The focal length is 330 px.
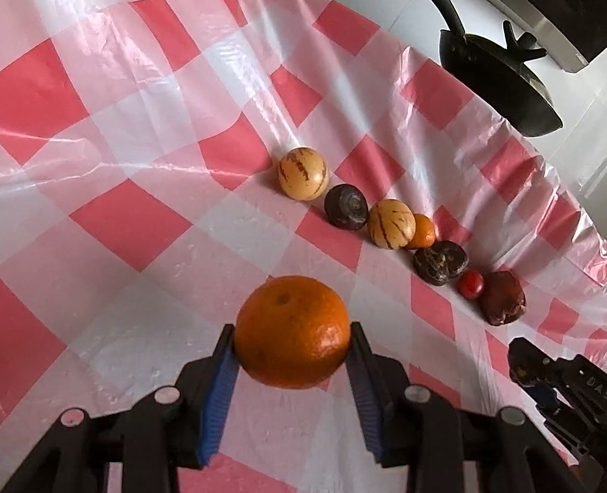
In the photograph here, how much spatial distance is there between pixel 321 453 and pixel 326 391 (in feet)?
0.116

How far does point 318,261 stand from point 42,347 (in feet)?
0.604

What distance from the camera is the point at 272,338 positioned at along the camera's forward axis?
9.8 centimetres

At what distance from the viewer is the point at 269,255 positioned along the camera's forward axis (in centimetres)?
21.4

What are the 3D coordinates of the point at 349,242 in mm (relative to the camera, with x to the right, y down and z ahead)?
(39, -3, 279)

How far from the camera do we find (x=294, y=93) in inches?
11.90

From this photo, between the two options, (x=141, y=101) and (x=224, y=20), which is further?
(x=224, y=20)

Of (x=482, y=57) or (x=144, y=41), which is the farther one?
(x=482, y=57)

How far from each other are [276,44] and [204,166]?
0.534 ft

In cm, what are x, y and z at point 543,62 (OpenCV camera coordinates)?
(66.4, -50.9, 61.2)

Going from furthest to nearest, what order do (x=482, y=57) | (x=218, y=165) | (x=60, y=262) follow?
1. (x=482, y=57)
2. (x=218, y=165)
3. (x=60, y=262)

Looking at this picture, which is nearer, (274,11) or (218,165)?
(218,165)

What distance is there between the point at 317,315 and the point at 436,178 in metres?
0.270

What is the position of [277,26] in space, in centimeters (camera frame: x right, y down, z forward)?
(-2.5, -22.5, 28.0)

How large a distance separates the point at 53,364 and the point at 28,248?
64 mm

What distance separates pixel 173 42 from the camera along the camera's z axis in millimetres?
169

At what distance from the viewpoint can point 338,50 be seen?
0.282m

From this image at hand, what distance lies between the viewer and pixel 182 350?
13.5 cm

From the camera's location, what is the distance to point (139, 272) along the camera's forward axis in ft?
0.498

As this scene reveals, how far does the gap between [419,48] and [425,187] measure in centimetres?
66.5

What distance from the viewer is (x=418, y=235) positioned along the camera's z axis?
30.7 cm

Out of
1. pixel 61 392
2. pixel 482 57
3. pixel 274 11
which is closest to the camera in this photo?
pixel 61 392

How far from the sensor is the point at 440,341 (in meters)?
0.247
